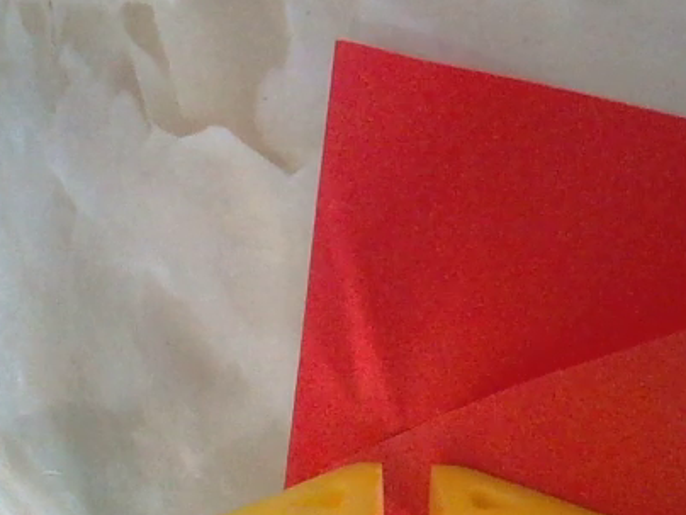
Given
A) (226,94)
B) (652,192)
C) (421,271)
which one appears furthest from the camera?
(226,94)

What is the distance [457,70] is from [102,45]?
0.076 metres

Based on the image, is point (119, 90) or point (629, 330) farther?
point (119, 90)

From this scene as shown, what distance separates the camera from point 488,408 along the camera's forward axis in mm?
81

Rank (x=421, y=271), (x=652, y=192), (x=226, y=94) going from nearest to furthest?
(x=652, y=192) < (x=421, y=271) < (x=226, y=94)

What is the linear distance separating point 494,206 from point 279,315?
45 millimetres

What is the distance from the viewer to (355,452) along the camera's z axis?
99 mm

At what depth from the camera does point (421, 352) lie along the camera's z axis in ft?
0.283

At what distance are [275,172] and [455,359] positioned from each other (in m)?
0.039

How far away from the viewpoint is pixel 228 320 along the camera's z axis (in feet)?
0.383

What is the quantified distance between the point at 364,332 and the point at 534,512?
32 millimetres

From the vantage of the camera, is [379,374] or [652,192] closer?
[652,192]

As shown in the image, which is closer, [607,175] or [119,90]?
[607,175]

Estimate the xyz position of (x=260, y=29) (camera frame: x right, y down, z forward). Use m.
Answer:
(-0.012, -0.033, 0.097)

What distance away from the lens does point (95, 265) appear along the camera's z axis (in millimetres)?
142

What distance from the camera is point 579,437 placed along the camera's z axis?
0.241 ft

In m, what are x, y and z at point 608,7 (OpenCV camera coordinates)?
(0.027, -0.025, 0.064)

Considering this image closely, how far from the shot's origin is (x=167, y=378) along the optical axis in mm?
133

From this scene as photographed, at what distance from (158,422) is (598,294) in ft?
0.326

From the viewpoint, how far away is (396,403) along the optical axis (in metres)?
0.091

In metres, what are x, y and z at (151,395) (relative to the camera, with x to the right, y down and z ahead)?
(-0.038, 0.028, 0.138)

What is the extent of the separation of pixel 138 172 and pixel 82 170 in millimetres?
19

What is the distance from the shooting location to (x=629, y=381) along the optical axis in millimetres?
69
